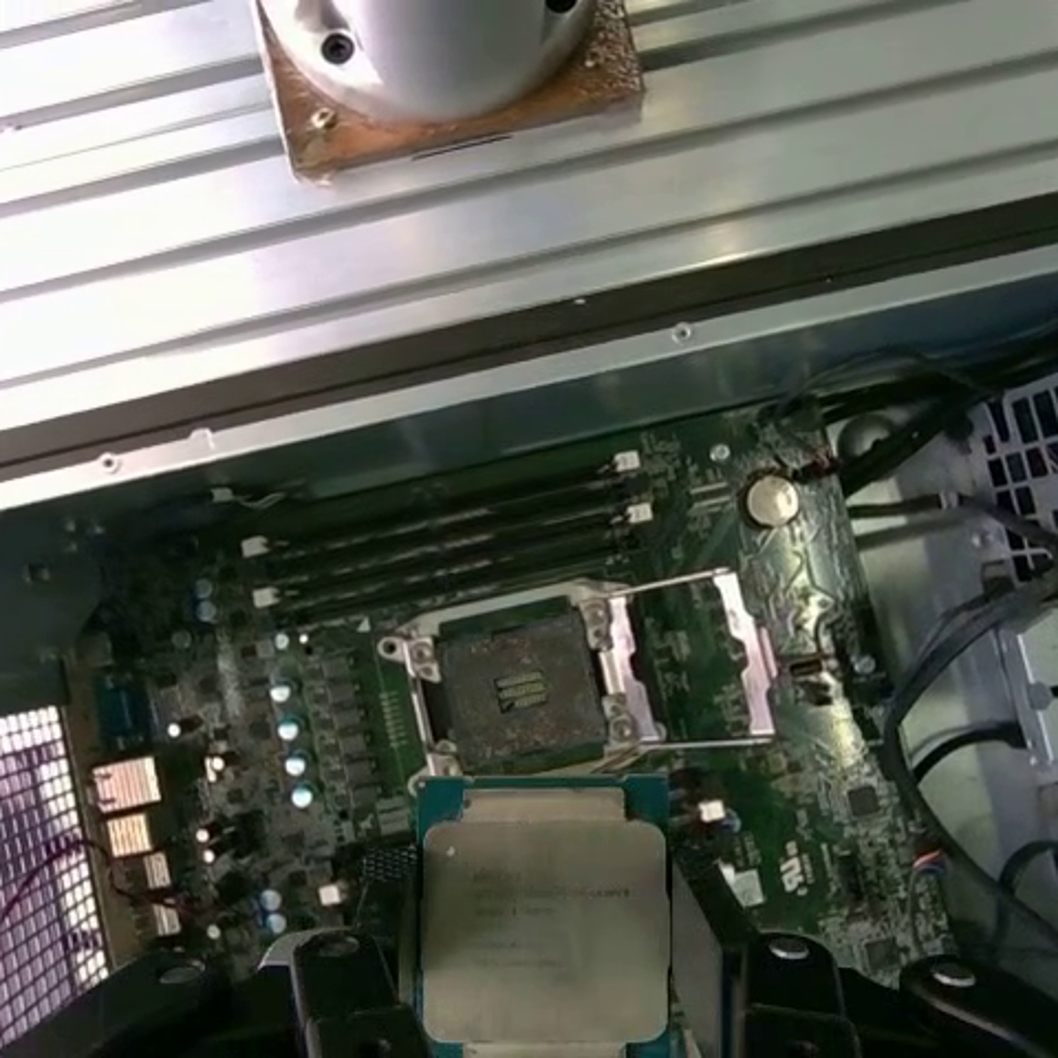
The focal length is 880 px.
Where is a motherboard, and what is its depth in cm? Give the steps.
Location: (627, 605)
Edges: (98, 803), (883, 685)
Span in the image = √((883 - 98)² + (803 - 685)²) = 794 px
Physical span ≈ 30.0 cm
Distance = focal length × physical span / span in the image = 880 × 30.0 / 794 = 33.2 cm
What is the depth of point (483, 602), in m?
0.347
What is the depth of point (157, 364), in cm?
37.8
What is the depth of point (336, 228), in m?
0.382
